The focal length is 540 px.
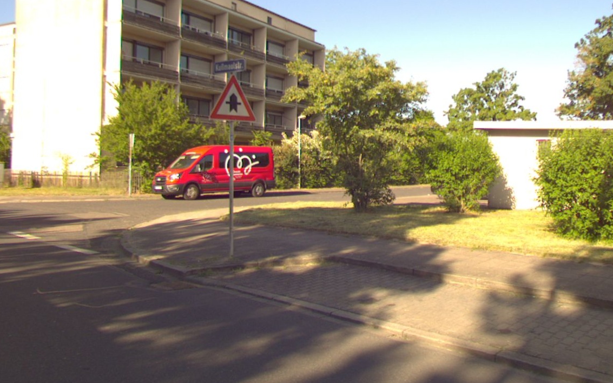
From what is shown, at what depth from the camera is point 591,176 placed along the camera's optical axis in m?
8.93

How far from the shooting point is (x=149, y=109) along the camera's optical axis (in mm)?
27487

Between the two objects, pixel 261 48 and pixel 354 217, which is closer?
pixel 354 217

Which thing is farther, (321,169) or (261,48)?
(261,48)

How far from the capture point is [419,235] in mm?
10176

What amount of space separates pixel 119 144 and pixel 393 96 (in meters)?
17.4

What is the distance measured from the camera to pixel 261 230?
12.5m

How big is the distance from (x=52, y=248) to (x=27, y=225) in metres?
4.64

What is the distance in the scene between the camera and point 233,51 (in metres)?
38.5

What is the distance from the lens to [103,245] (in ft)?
38.7

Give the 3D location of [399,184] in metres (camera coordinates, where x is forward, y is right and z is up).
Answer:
(15.11, 2.65, 0.21)

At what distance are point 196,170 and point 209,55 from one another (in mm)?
16270

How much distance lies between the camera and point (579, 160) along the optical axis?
893 centimetres

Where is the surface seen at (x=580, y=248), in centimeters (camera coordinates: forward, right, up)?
(842, 447, -92)

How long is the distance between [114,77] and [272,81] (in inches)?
616

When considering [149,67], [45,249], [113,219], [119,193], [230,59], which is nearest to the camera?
[45,249]

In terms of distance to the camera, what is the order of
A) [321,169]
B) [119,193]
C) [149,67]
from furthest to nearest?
[321,169]
[149,67]
[119,193]

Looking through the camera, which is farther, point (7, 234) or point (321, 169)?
point (321, 169)

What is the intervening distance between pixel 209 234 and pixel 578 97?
3772cm

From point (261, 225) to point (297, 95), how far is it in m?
3.43

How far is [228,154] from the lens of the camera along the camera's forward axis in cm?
2595

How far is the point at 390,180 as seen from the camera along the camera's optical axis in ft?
49.9

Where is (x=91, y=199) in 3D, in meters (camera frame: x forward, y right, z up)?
(25.15, -9.34, -0.28)
